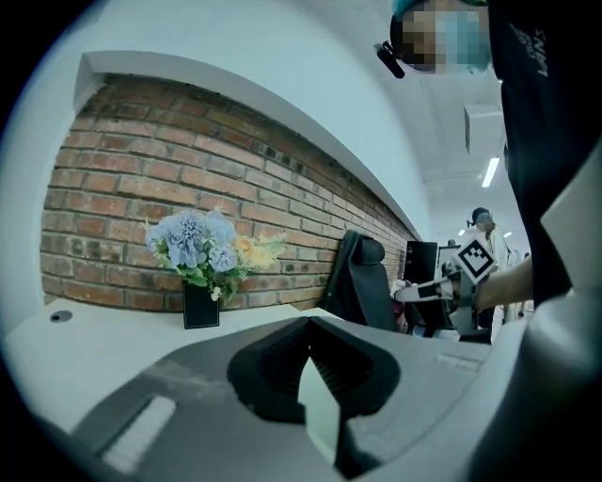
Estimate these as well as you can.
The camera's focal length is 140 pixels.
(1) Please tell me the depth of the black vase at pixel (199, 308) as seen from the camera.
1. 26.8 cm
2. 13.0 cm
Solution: 1
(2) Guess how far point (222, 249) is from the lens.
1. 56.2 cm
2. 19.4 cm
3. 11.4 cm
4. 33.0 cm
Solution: 2
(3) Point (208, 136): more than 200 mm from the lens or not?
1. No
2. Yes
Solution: 2
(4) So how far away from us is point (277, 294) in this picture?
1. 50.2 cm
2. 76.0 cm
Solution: 1
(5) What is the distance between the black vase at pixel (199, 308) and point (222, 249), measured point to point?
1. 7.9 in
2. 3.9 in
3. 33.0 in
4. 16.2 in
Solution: 1
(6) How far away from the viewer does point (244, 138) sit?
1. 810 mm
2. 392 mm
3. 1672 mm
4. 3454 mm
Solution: 2
